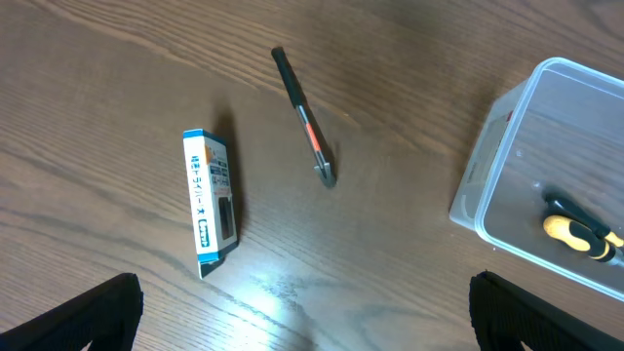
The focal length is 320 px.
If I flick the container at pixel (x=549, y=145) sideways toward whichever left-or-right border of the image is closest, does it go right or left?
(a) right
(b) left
(a)

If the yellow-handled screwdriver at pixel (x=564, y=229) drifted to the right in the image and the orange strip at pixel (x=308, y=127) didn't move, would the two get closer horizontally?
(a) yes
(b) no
(b)

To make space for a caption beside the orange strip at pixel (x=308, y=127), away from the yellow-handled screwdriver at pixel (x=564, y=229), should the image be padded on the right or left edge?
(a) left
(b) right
(a)

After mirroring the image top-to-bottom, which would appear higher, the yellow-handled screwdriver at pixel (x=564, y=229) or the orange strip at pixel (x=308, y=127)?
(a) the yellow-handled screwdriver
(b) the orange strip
(a)

